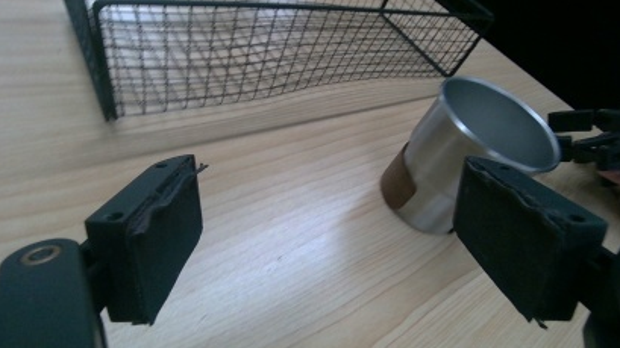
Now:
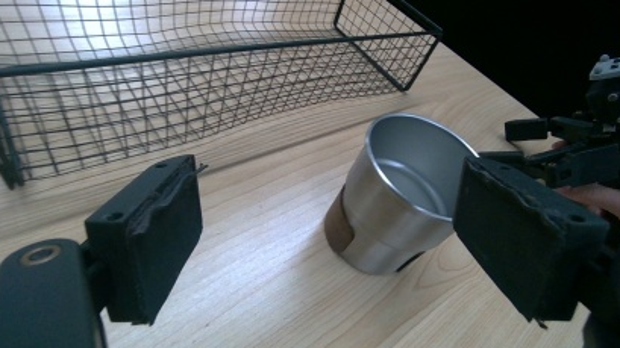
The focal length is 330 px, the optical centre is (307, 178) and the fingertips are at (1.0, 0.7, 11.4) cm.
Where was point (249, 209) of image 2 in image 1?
[311, 164]
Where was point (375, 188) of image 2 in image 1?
[448, 138]
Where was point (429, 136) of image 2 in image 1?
[495, 103]
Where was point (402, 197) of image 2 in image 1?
[477, 143]
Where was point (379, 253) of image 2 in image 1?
[439, 207]
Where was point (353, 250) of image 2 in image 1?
[412, 205]
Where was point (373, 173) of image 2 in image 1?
[448, 124]
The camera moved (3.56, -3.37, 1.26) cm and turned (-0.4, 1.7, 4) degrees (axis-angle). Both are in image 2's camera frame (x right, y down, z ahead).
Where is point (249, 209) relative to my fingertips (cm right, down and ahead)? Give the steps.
Same point in image 1: (311, 164)
Lens distortion: small
With the camera's turn undone = (311, 164) rotated by (0.4, -1.7, -4) degrees = (300, 162)
Disparity in x = 300 − 249 = 51 px
Pixels from centre = 300 − 307 = -7 px
Depth = (focal length × move right − pixels from centre × move ahead) / disparity = (330 × 3.56 − (-7) × 1.26) / 51 = (1174.8 − (-8.82)) / 51 = 1183.62 / 51 = 23.2 cm
Right of the camera = (x − centre x) × depth / focal length = (249 − 307) × 23.2 / 330 = -4.1 cm
Down from the camera = (y − centre y) × depth / focal length = (209 − 178) × 23.2 / 330 = 2.2 cm
Offset = (right, down, depth) − fingertips = (-4.1, 2.2, 23.2) − (1.0, 0.7, 11.4) = (-5.1, 1.5, 11.8) cm
Between the fingers? no
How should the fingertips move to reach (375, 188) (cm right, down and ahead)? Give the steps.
Same point in image 1: (448, 138)
Lens distortion: small
With the camera's turn undone = (448, 138) rotated by (0.4, -1.7, -4) degrees = (434, 127)
Disparity in y = 127 − 188 = -61 px
Pixels from centre = 127 − 178 = -51 px
Depth = (focal length × move down − pixels from centre × move ahead) / disparity = (330 × (-3.37) − (-51) × 1.26) / (-61) = (-1112.1 − (-64.26)) / (-61) = -1047.84 / (-61) = 17.2 cm
Right of the camera = (x − centre x) × depth / focal length = (375 − 307) × 17.2 / 330 = 3.5 cm
Down from the camera = (y − centre y) × depth / focal length = (188 − 178) × 17.2 / 330 = 0.5 cm
Offset = (right, down, depth) − fingertips = (3.5, 0.5, 17.2) − (1.0, 0.7, 11.4) = (2.5, -0.2, 5.8) cm
Between the fingers? no
